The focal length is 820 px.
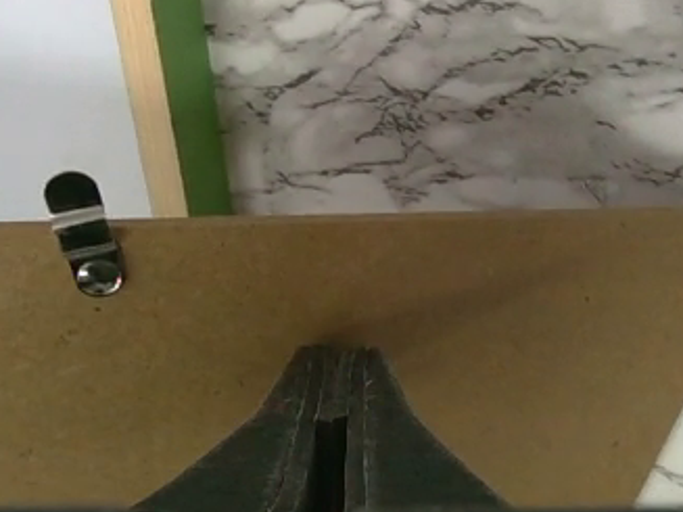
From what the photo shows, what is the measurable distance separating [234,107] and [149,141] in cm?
2.7

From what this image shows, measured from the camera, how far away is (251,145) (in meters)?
0.246

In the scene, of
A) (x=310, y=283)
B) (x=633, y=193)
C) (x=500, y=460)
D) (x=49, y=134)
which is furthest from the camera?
(x=49, y=134)

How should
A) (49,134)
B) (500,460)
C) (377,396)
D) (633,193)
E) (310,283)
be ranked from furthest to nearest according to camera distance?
(49,134) → (633,193) → (500,460) → (310,283) → (377,396)

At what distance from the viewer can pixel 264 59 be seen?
231 mm

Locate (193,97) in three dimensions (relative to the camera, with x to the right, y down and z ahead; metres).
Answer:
(-0.043, -0.046, 0.239)

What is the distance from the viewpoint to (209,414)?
0.152m

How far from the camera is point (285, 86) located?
0.759 ft

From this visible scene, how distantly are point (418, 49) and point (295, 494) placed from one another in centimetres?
14.6

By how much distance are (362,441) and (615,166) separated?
0.393ft

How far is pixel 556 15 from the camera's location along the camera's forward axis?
0.604 ft

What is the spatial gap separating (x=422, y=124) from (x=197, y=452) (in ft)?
0.339

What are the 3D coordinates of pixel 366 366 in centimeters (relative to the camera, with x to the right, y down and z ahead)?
(0.4, 1.8, 13.0)

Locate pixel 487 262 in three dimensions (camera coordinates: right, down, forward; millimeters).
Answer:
(26, 1, 145)

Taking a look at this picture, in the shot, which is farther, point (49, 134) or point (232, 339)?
point (49, 134)

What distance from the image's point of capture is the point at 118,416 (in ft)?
0.494

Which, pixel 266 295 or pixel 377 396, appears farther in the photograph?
pixel 266 295

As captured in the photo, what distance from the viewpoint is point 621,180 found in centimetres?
19.1

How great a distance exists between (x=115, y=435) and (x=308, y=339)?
0.040 meters

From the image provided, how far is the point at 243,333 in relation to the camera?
0.145 metres

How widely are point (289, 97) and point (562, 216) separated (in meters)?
0.109

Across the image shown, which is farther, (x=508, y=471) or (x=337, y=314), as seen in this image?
(x=508, y=471)

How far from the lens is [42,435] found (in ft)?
0.495
